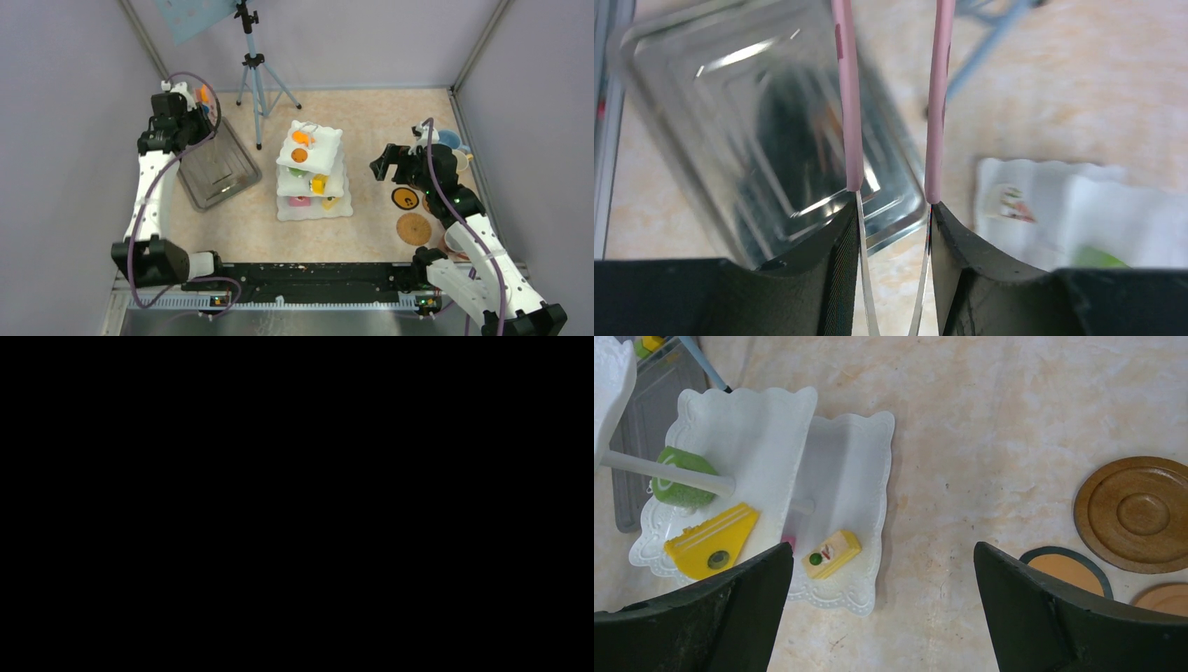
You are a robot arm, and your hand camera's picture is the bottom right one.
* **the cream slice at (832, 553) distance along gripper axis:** 102 millimetres
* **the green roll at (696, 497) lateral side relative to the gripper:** left
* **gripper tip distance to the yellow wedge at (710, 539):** 182 millimetres
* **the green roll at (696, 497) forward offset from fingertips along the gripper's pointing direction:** 113 millimetres
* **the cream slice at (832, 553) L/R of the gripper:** left
